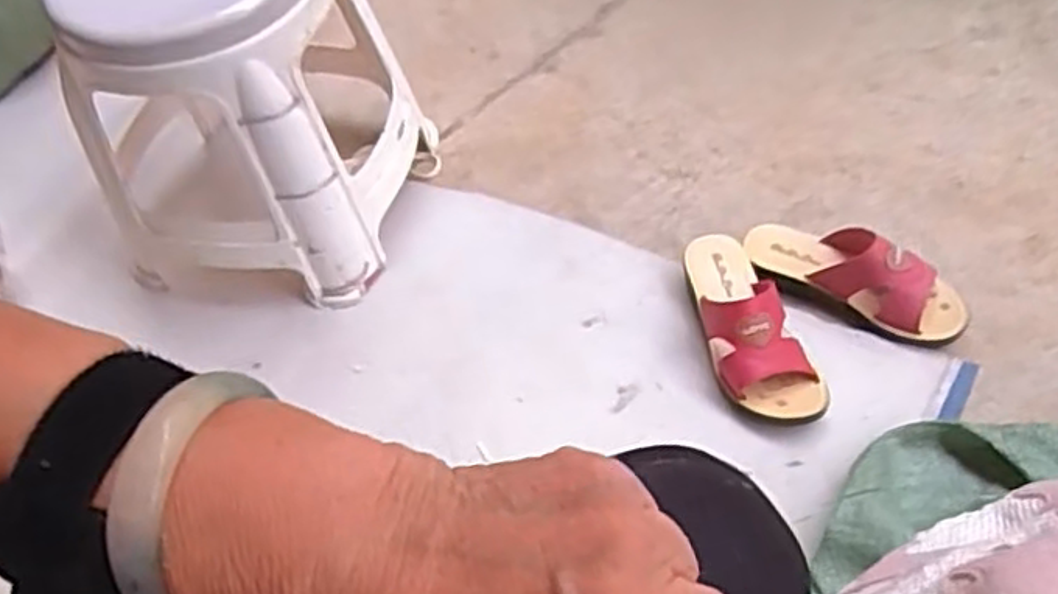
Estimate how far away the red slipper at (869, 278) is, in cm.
95.0
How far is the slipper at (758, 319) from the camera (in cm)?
91.7
